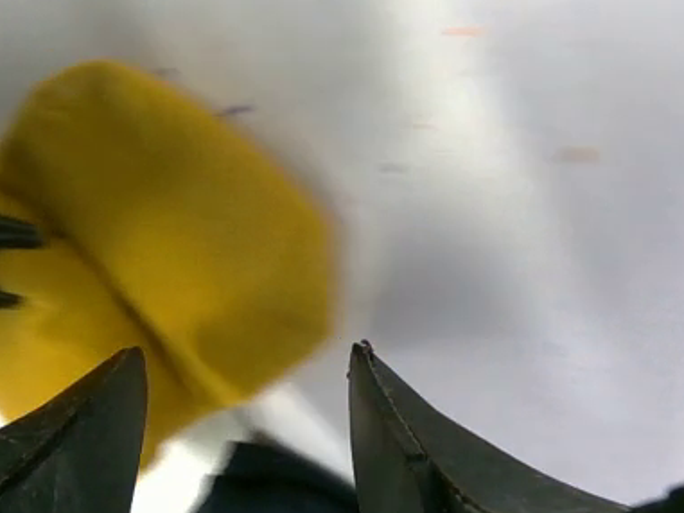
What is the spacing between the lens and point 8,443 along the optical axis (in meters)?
0.089

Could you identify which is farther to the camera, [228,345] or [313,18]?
[228,345]

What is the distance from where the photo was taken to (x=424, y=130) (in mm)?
127

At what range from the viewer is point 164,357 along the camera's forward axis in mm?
160

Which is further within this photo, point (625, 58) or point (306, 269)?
point (306, 269)

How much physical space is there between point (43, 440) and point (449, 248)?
81 mm

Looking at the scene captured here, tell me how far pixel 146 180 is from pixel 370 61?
50 mm

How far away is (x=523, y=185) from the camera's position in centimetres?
12.6

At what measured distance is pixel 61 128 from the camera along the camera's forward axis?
0.138 metres

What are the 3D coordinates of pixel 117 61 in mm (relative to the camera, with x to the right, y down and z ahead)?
(-45, -39, 139)

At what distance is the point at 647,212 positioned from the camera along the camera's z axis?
0.122 meters

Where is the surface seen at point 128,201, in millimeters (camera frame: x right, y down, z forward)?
(-44, -11, 142)

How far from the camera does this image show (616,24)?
0.109 metres

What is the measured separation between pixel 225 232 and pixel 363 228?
0.090 ft

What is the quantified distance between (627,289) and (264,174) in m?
0.069

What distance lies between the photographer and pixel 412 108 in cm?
12.6

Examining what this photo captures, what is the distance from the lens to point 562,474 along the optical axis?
15.5 centimetres

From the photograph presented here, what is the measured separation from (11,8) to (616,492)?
0.164 meters

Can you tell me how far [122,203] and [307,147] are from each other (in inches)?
1.58

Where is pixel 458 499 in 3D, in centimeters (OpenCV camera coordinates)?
(1.2, 2.5, 7.3)

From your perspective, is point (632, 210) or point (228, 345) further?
point (228, 345)
